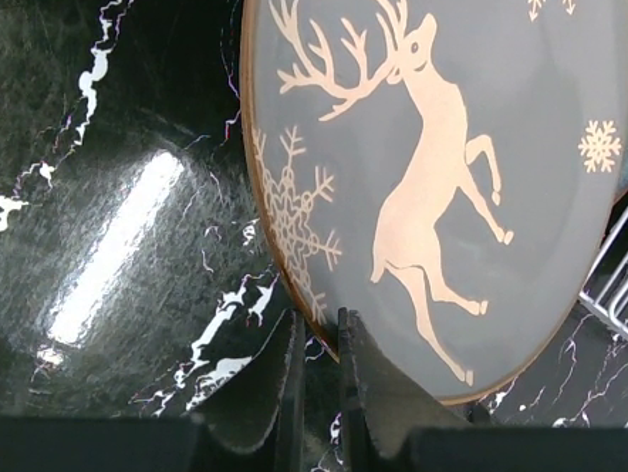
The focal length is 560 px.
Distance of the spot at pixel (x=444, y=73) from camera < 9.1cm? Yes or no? No.
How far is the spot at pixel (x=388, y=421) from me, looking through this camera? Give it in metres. 0.073m.
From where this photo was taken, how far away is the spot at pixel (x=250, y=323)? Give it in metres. 0.279m.
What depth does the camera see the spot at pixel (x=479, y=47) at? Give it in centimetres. 18.4cm.
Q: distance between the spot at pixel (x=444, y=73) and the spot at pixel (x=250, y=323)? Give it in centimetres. 15.9cm.
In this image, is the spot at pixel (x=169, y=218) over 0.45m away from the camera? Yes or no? No.
